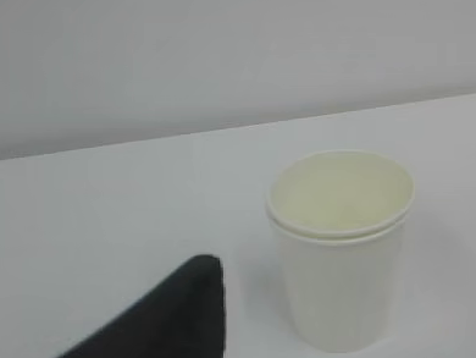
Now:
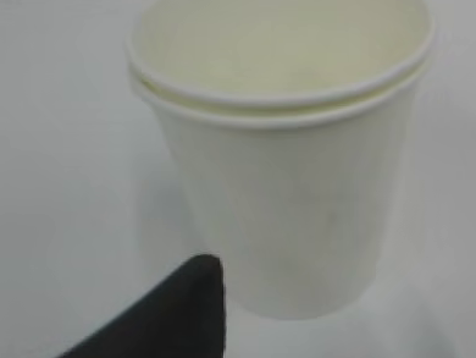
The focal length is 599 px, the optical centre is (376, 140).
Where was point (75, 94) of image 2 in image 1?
[189, 213]
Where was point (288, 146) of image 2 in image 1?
[343, 254]
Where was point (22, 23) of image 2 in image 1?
[145, 161]
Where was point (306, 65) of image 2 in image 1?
[346, 204]
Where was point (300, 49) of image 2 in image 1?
[342, 195]
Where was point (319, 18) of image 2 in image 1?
[353, 179]
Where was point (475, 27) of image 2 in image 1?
[453, 162]
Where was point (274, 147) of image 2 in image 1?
[336, 254]
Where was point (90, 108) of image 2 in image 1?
[201, 222]
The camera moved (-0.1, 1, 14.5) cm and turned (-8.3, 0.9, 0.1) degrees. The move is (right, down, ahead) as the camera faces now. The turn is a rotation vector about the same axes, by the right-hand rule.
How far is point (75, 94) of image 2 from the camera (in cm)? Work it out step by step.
Same point in image 1: (189, 213)
Lens distortion: small
Corrected for the turn = (189, 213) rotated by (8.3, -0.9, -0.1) degrees = (180, 126)
Shift in x = 180 - 75 = 105 px
Pixels from centre = 180 - 376 = -196 px
Depth = (focal length * move right - pixels from centre * move ahead) / shift = (599 * (-0.1) - (-196) * 14.5) / 105 = (-59.9 - (-2842)) / 105 = 2782.1 / 105 = 26.5 cm
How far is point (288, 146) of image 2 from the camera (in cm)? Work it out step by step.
Same point in image 1: (343, 254)
Lens distortion: small
Corrected for the turn = (343, 254) rotated by (8.3, -0.9, -0.1) degrees = (334, 166)
Shift in x = 334 - 288 = 46 px
Pixels from centre = 334 - 376 = -42 px
Depth = (focal length * move right - pixels from centre * move ahead) / shift = (599 * (-0.1) - (-42) * 14.5) / 46 = (-59.9 - (-609)) / 46 = 549.1 / 46 = 11.9 cm
